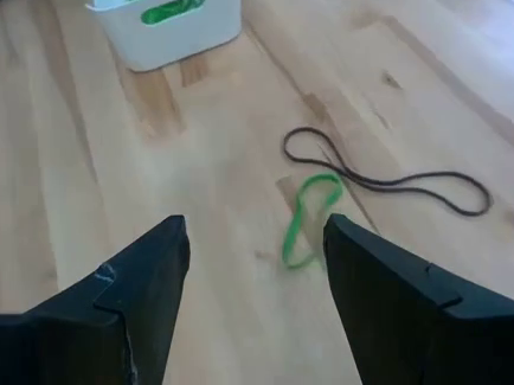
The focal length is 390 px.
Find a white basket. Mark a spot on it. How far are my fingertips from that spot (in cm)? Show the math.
Where the fingertips would meet: at (262, 235), depth ≈ 10.9 cm
White basket: at (149, 45), depth ≈ 35.5 cm
Forward = object depth − fingertip depth = 35.5 − 10.9 = 24.6 cm
Right of the fingertips ≈ -8.0 cm
Down from the fingertips ≈ -13.3 cm
Total distance = √(forward² + right² + down²) = √(24.6² + (-8.0)² + (-13.3)²) = 29.1 cm
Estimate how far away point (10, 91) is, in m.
0.40
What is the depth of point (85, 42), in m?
0.42
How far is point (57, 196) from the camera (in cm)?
32.2
